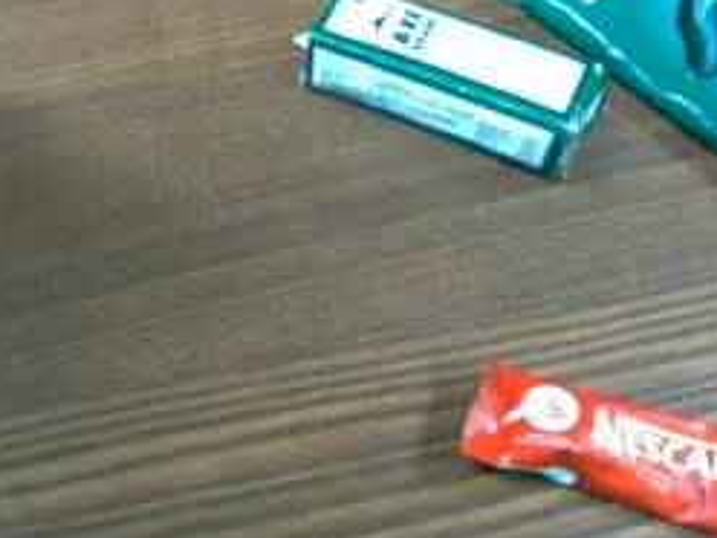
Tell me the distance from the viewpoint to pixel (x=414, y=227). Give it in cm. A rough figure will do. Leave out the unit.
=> 30
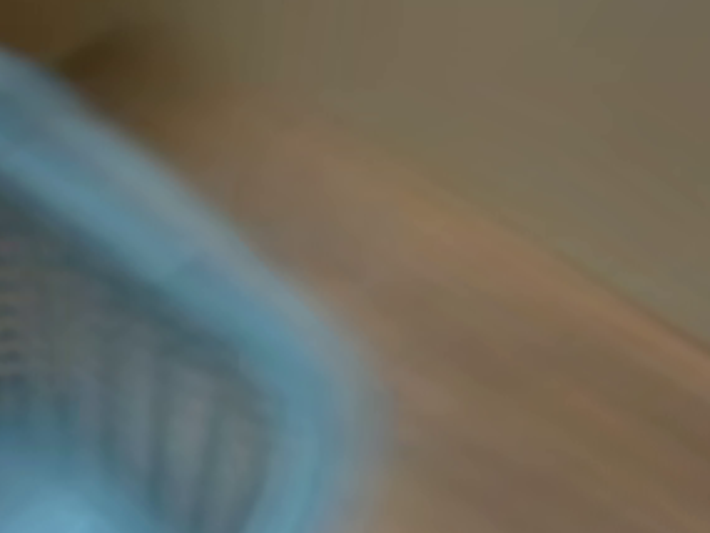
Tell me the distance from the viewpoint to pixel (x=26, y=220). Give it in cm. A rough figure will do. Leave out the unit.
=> 36
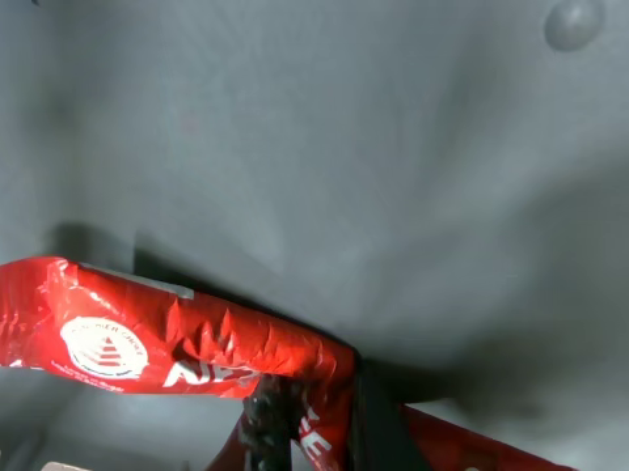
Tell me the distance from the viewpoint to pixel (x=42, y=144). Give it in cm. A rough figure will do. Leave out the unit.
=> 7
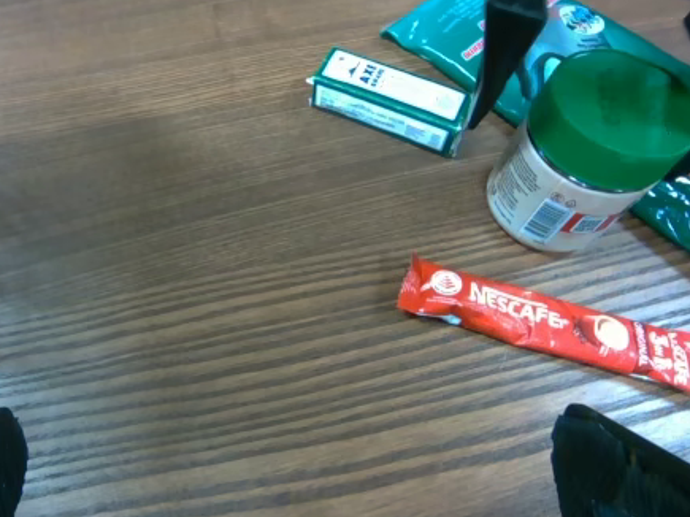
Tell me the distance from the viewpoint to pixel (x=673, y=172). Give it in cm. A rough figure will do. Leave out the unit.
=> 26
